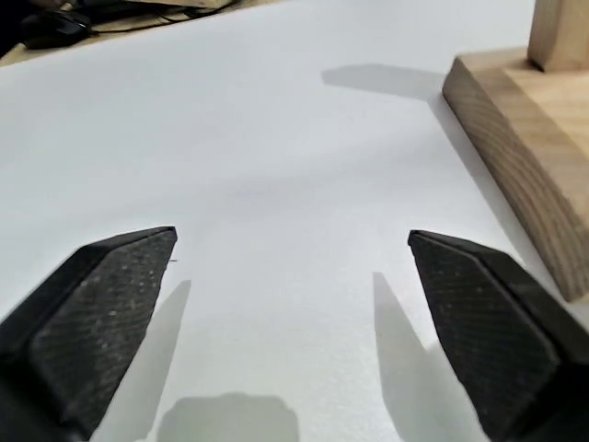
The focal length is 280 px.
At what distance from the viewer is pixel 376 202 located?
0.144 meters

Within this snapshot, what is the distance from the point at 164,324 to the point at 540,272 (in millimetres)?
159

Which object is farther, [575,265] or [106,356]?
[575,265]

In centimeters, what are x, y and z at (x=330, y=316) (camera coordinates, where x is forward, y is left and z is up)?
(11.2, -1.5, -3.5)

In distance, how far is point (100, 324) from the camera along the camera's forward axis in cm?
6.2

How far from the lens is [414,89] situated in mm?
195

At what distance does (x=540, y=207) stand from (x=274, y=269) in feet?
0.389

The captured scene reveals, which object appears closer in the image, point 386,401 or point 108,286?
point 108,286

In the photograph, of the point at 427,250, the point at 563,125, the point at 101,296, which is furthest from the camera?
the point at 563,125

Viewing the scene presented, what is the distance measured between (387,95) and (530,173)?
0.348ft

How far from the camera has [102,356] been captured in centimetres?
6.2

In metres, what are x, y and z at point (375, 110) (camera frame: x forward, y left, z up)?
(0.188, -0.055, 0.080)

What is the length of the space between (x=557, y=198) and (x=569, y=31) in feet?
0.355

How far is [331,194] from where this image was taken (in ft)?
0.488

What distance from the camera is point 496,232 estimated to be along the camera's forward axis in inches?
5.01

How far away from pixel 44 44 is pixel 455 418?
568 millimetres

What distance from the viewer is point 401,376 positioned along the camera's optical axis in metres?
0.098

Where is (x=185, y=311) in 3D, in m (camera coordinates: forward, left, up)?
(0.121, 0.047, -0.036)

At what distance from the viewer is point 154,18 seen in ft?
1.214

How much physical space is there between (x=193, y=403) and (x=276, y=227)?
0.079 meters

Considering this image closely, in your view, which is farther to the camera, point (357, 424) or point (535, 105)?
point (535, 105)

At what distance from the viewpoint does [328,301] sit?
0.380 ft

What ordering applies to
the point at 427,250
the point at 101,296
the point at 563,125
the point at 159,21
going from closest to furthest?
the point at 101,296 < the point at 427,250 < the point at 563,125 < the point at 159,21
